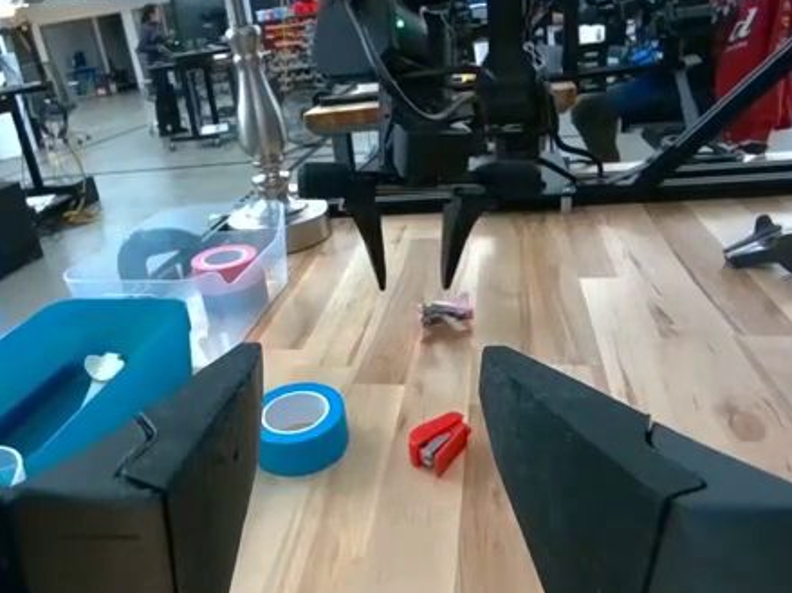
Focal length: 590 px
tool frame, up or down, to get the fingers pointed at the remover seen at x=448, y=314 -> Down
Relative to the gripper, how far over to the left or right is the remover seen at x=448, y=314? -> 9.4 cm to the right
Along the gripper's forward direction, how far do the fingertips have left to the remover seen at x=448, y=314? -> Around 35.5 cm
